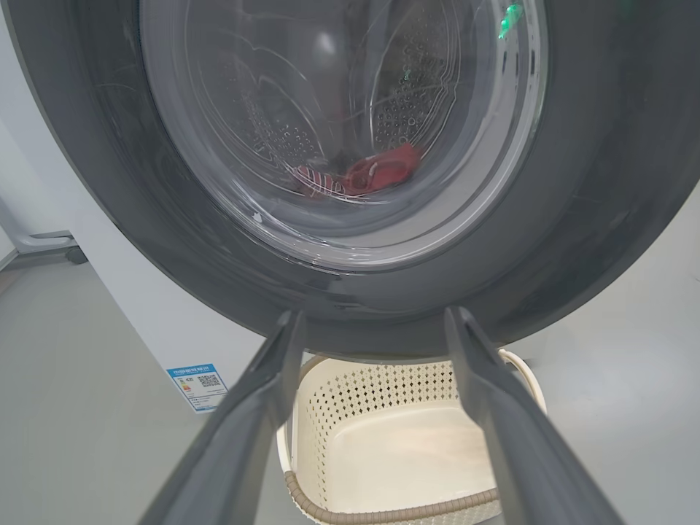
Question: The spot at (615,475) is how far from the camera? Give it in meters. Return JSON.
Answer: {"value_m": 0.415}

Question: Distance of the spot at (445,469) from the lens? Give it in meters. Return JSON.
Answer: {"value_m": 0.473}

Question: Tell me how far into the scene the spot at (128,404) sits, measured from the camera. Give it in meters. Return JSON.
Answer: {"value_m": 0.582}

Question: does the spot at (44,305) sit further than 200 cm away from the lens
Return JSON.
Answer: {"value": false}

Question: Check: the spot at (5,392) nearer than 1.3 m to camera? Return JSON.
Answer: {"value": true}

